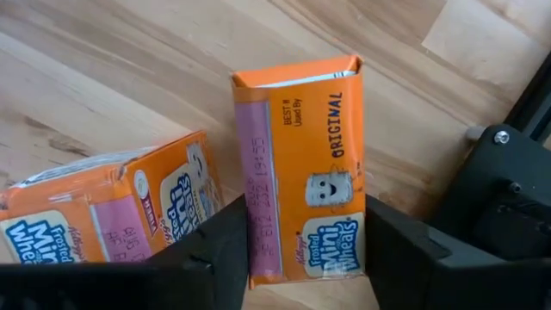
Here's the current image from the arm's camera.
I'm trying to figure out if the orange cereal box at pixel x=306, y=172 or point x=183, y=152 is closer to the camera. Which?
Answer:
orange cereal box at pixel x=306, y=172
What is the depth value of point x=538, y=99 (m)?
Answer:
0.201
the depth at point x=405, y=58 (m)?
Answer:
0.201
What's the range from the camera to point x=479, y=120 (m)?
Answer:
0.213
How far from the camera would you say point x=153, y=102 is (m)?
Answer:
0.197
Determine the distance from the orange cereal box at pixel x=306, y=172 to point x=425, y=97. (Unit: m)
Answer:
0.168
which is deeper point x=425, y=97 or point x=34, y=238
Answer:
point x=425, y=97
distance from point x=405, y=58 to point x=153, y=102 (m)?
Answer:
0.183
